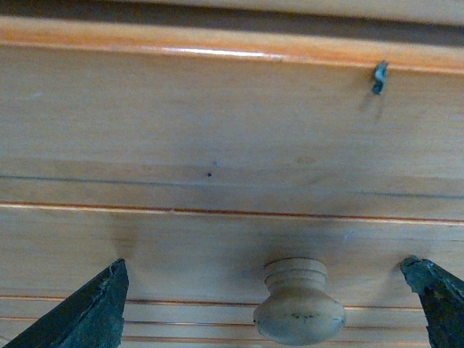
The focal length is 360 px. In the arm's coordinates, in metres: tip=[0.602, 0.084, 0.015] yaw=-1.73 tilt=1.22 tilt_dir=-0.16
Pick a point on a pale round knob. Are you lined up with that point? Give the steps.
Pale round knob: at (300, 315)
Spot straight below the gripper: (264, 267)
Gap right in the picture ≈ 0.008 m
Gap up in the picture ≈ -0.014 m
Picture right, in the arm's axes = (cos(yaw), sin(yaw)) = (cos(-1.73), sin(-1.73)) = (-0.159, -0.987)
Picture up, in the arm's axes = (-sin(yaw), cos(yaw)) = (0.987, -0.159)
Move = gap right · picture right + gap up · picture up = 0.008 · (-0.159, -0.987) + (-0.014) · (0.987, -0.159) = (-0.015, -0.006) m
Goal = tip + move = (0.602, 0.084) + (-0.015, -0.006) = (0.587, 0.078) m
Length of the move = √((-0.015)² + (-0.006)²) = 0.016 m
Lined up (within 0.02 m)? 0.016 < 0.02, so yes
